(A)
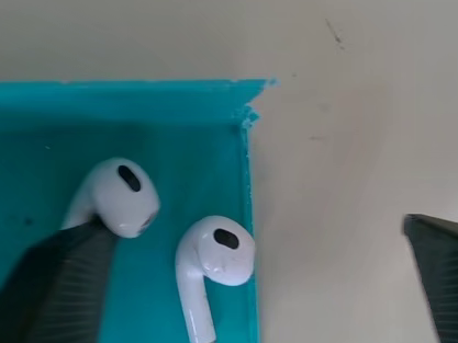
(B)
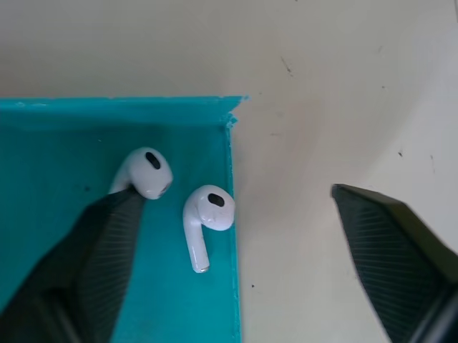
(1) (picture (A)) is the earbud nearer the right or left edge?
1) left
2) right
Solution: 1
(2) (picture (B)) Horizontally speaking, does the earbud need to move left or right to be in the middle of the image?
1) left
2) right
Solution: 2
